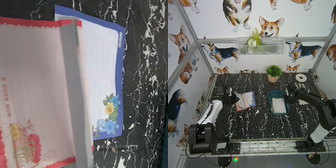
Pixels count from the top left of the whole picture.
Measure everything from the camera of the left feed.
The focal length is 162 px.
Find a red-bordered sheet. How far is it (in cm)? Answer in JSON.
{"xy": [21, 94], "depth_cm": 17.2}
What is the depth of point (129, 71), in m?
0.278
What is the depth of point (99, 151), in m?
0.250
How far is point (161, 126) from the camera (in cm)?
34.9
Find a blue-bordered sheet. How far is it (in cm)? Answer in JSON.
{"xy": [101, 66], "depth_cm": 23.8}
